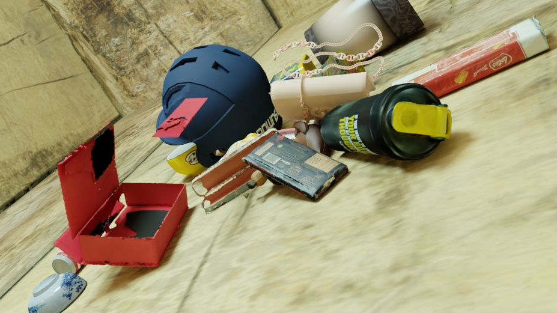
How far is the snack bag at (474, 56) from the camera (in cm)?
82.2
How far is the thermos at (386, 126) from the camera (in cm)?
74.1
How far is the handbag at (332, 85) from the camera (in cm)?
91.4
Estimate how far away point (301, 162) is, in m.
0.797
